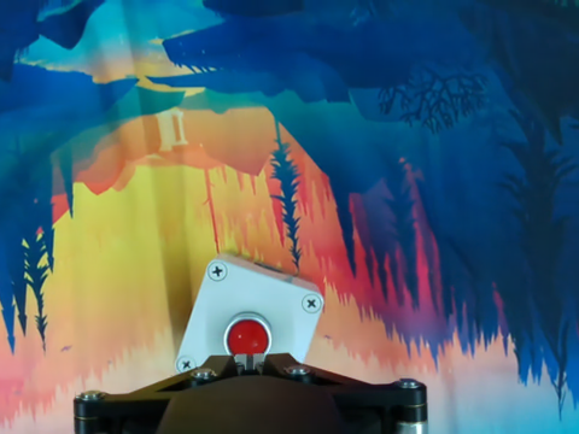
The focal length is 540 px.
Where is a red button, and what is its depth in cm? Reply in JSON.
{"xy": [247, 336], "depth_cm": 31.5}
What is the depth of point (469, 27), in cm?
40.0
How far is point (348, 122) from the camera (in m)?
0.401
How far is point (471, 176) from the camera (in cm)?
40.1
